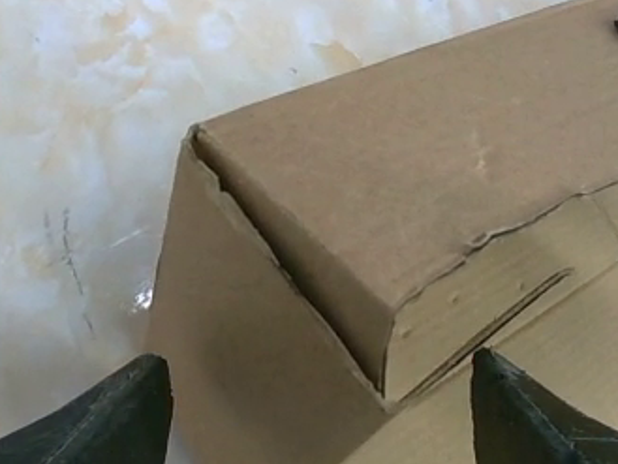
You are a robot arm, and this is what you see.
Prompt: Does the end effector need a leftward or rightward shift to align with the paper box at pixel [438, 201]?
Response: right

